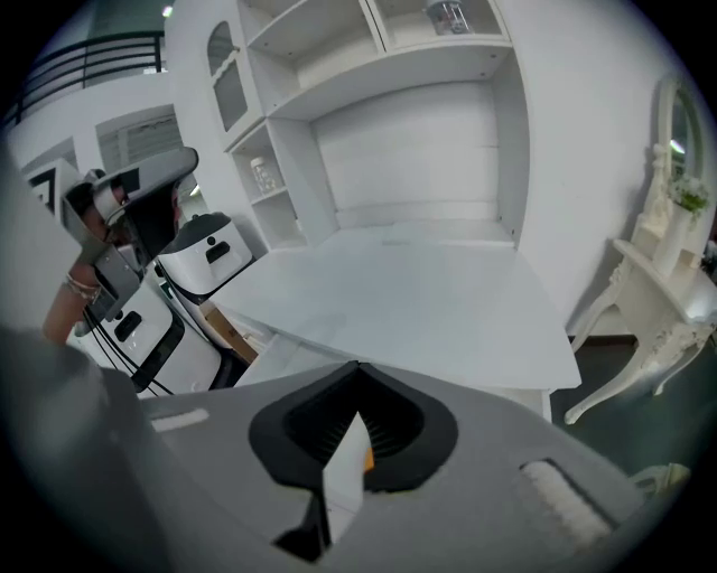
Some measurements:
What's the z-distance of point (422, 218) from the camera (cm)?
Approximately 62 cm
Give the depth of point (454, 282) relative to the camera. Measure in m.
Approximately 0.33 m
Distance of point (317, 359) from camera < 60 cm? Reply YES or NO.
YES
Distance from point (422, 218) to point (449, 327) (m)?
Approximately 0.50 m
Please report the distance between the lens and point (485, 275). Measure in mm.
Approximately 322 mm
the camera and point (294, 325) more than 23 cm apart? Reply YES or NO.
YES
